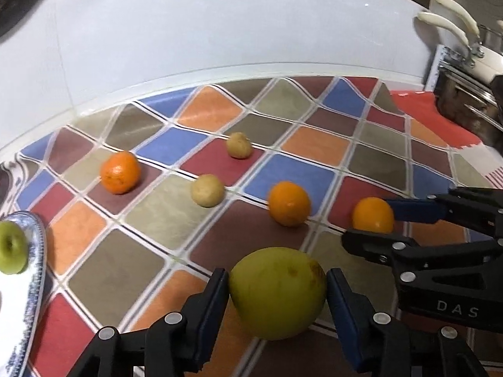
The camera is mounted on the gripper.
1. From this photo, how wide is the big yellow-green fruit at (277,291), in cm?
4.7
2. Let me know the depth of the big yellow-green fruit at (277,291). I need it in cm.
9.9
